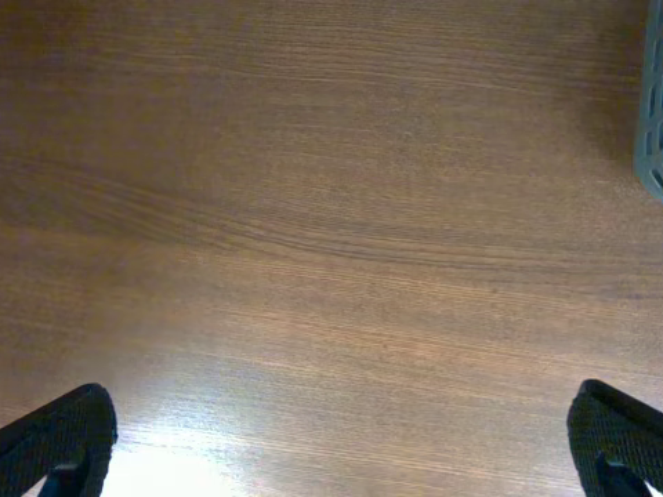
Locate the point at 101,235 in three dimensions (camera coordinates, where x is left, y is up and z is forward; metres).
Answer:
(0.230, 0.013, 0.461)

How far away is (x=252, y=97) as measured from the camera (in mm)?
438

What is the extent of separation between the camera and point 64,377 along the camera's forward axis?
1.515 feet

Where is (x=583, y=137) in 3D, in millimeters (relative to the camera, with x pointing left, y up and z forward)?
(-222, 98, 381)

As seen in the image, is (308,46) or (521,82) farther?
(308,46)

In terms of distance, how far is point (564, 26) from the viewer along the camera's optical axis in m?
0.388

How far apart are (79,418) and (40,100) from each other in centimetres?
50.8

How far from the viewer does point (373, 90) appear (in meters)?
0.417

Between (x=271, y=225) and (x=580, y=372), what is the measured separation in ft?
1.002

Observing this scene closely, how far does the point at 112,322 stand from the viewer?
1.492ft

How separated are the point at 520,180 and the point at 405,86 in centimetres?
13.5

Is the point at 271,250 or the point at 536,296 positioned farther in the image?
the point at 271,250

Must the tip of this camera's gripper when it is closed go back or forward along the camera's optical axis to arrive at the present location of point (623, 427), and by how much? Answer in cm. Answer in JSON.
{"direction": "back", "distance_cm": 1.8}

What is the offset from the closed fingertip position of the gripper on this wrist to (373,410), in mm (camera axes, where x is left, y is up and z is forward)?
(-35, -113, 310)

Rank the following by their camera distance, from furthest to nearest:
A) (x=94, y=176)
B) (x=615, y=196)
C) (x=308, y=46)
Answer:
(x=94, y=176)
(x=308, y=46)
(x=615, y=196)

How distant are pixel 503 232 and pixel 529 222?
24mm

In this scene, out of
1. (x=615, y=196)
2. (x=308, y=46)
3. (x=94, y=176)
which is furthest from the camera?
(x=94, y=176)

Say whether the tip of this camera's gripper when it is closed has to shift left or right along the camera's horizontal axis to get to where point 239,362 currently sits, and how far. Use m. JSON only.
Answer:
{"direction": "left", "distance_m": 0.090}

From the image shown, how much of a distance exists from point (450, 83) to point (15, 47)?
0.455 m

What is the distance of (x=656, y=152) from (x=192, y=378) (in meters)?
0.437

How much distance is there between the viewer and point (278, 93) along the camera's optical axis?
0.434m

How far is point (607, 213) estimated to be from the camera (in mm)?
375

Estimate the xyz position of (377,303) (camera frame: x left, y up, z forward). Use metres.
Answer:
(-0.043, -0.050, 0.408)

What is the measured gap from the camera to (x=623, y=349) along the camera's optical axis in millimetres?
369

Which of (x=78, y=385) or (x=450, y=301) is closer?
(x=450, y=301)

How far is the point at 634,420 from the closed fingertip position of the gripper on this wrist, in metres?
0.053

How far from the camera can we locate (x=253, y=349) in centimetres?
42.8
